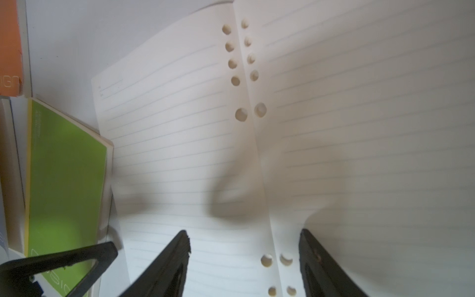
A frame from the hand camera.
- Seen from the camera, is the motion right or left when the hand shifts sideways from where the green notebook is to where the lined page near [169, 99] is?
= right
- If you numbered the lined page and the green notebook from right to left, which would get number 1: the green notebook or the lined page?
= the lined page
- Cutting away the image from the top down, is the green notebook gone before the lined page?
= no
